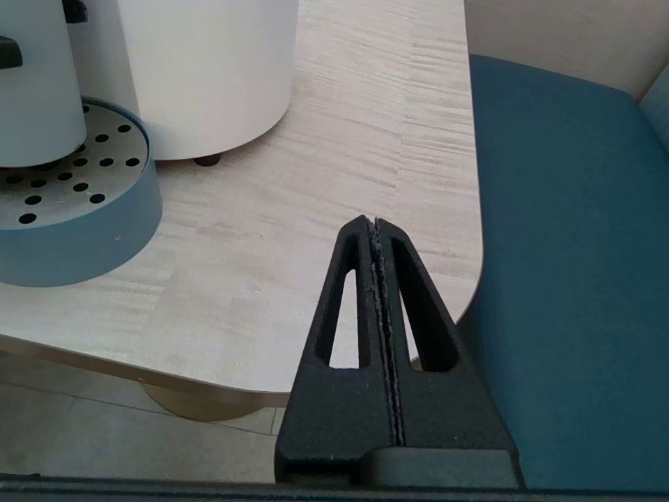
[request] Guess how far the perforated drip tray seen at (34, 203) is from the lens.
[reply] 9.6 inches
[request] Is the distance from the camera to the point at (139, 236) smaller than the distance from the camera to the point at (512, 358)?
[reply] yes
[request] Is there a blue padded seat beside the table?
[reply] Yes, there is a blue padded seat beside the table.
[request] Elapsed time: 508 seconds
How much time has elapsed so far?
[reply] 508 seconds
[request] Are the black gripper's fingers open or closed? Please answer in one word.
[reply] Closed
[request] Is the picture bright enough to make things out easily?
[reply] Yes, the scene is evenly lit and easy to make out.
